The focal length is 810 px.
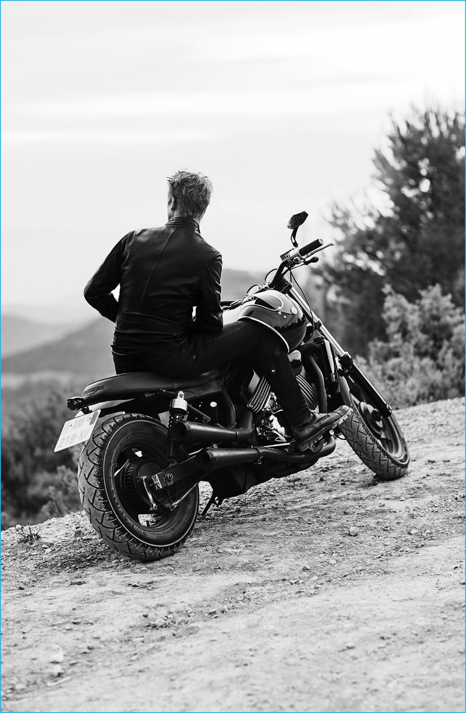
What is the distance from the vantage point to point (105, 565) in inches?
179

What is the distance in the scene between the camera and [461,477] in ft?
19.7

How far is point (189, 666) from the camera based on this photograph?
3090mm

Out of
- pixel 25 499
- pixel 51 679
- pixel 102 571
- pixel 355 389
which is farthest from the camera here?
pixel 25 499

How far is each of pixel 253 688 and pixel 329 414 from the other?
2.67 metres

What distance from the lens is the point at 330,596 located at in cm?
380

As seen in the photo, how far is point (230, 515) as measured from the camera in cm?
553

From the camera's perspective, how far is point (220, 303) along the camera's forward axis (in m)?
4.92

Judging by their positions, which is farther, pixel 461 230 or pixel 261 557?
pixel 461 230

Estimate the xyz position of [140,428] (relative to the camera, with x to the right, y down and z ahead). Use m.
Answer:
(-0.51, 0.40, 4.51)

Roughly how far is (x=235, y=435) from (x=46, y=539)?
5.14 ft

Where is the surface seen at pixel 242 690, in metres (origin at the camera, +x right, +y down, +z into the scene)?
(0.03, 1.17, 2.85)

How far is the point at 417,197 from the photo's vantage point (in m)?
22.7

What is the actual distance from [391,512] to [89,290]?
7.79 feet

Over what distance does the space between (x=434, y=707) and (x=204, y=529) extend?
263 centimetres

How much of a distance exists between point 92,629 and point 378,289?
1862 centimetres

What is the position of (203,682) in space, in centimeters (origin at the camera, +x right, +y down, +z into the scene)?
(-11, 117, 294)

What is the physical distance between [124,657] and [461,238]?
65.0 ft

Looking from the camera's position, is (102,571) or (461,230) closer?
(102,571)

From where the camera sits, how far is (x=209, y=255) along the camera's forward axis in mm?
4520

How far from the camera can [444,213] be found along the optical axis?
72.4 feet

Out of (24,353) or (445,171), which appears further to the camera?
(24,353)

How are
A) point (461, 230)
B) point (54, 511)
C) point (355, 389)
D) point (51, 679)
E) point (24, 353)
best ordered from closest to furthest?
point (51, 679), point (355, 389), point (54, 511), point (461, 230), point (24, 353)
